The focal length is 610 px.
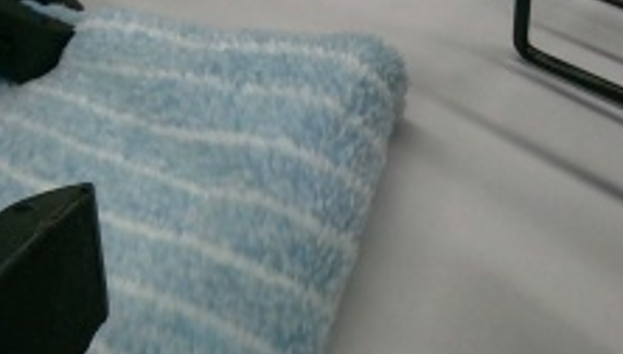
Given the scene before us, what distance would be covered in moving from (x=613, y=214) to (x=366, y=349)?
69 millimetres

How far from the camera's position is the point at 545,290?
0.141m

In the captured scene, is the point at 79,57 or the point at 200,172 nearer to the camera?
the point at 200,172

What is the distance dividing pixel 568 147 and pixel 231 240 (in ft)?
0.299

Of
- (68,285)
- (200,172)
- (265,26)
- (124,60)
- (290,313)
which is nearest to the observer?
(68,285)

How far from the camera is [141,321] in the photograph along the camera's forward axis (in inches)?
5.27

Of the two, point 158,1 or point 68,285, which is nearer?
point 68,285

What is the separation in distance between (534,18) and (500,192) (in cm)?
6.2

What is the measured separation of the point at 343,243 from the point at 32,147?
9.3 centimetres

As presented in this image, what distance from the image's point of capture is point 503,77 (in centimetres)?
17.4

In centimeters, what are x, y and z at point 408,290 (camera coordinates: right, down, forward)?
(2.4, 2.8, 14.8)

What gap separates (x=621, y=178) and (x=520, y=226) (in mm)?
29

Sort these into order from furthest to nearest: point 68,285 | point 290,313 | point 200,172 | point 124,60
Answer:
point 124,60 → point 200,172 → point 290,313 → point 68,285

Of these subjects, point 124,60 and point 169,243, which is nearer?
point 169,243

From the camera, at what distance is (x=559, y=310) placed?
0.138 meters

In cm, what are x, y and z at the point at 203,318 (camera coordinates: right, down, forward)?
(-2.3, 3.0, 12.9)

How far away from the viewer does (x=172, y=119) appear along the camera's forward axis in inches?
6.36

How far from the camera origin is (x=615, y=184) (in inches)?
5.93

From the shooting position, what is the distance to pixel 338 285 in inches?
5.27

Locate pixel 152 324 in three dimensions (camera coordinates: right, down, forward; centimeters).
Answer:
(-3.4, 3.1, 13.2)

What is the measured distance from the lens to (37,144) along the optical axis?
17.0 centimetres

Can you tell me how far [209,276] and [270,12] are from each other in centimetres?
10.8

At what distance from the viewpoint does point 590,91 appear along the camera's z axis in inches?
6.53
